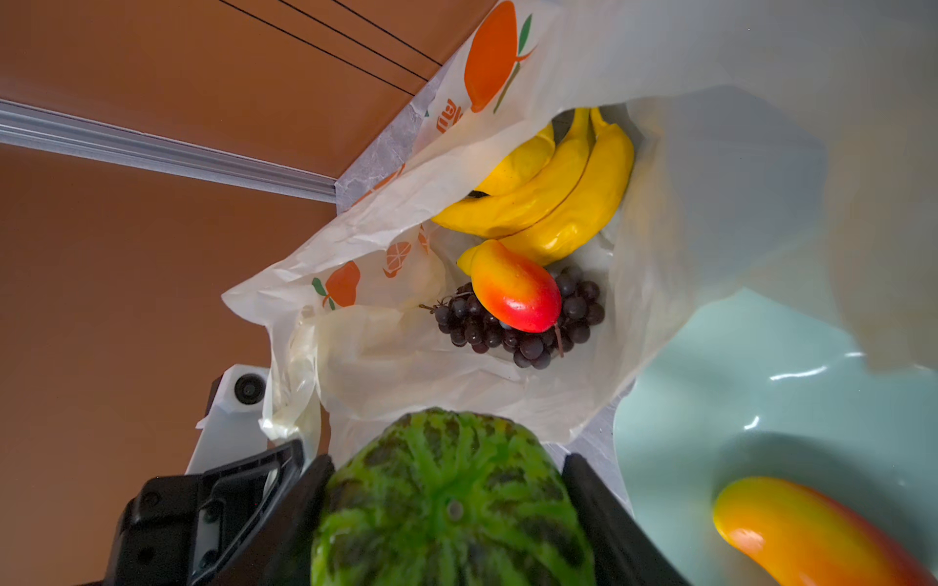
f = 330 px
I'm about to grab the red-yellow mango at (x=513, y=290). How wide is it? Answer in a sentence.

To fit around the red-yellow mango at (x=513, y=290), the fingers should spread 50 millimeters.

What's farther from the viewpoint: the bumpy green fruit at (x=452, y=507) or the red-yellow mango at (x=513, y=290)? Answer in a sentence.

Of the bumpy green fruit at (x=452, y=507) and the red-yellow mango at (x=513, y=290), the one with the larger depth is the red-yellow mango.

Straight-line distance, the red-yellow mango at (x=513, y=290) to the bumpy green fruit at (x=452, y=507)? Answer in a sentence.

The distance of the red-yellow mango at (x=513, y=290) from the bumpy green fruit at (x=452, y=507) is about 191 millimeters.

